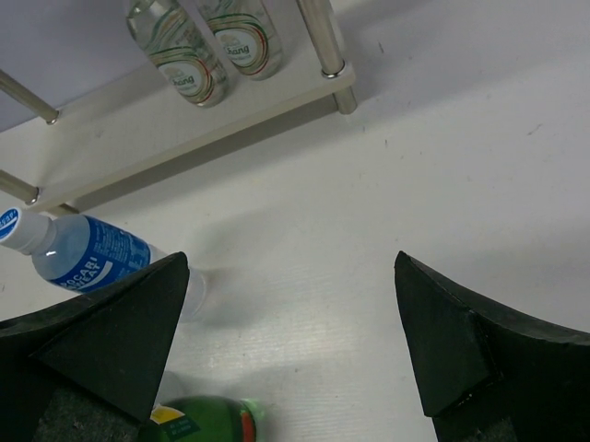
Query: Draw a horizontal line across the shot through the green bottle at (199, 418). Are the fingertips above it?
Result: yes
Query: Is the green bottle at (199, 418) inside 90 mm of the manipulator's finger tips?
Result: no
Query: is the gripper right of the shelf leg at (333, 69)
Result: no
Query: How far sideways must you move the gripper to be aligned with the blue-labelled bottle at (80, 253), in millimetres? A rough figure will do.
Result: left: 171
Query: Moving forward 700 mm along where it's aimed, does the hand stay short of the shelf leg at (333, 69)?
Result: no
